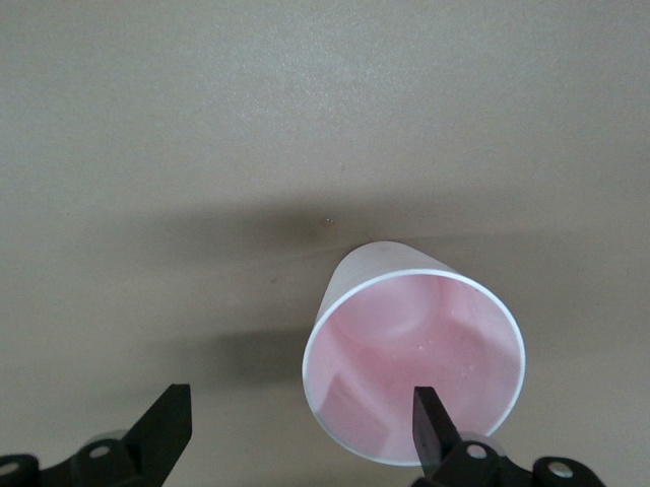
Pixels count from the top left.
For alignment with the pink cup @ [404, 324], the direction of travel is right.
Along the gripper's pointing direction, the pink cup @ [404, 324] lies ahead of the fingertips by 5cm.
